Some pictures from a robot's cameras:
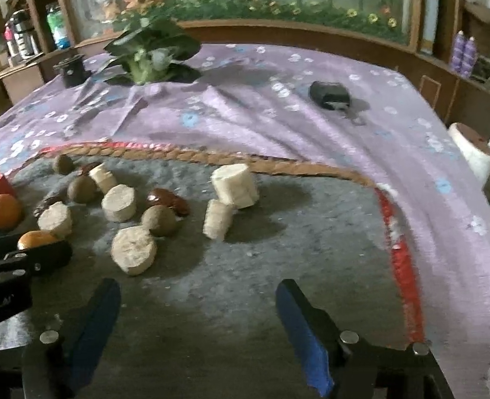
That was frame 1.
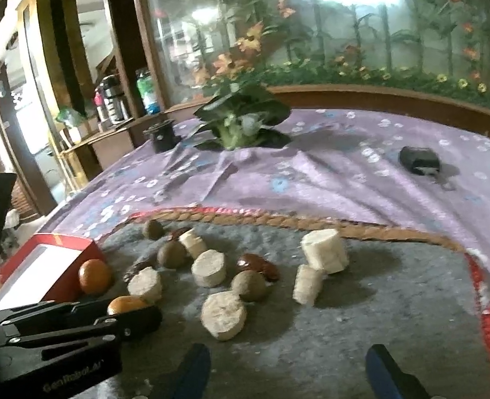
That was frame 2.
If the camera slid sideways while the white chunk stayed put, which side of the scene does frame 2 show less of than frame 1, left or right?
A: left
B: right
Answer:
B
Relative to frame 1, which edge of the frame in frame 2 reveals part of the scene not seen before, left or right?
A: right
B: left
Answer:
B
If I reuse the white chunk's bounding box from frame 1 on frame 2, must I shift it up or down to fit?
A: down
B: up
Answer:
A
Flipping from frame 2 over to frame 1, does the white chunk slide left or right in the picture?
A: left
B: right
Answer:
A
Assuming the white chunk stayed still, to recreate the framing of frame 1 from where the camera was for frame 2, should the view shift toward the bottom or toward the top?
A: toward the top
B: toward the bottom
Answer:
B
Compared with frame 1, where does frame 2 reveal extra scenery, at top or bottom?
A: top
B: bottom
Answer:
A
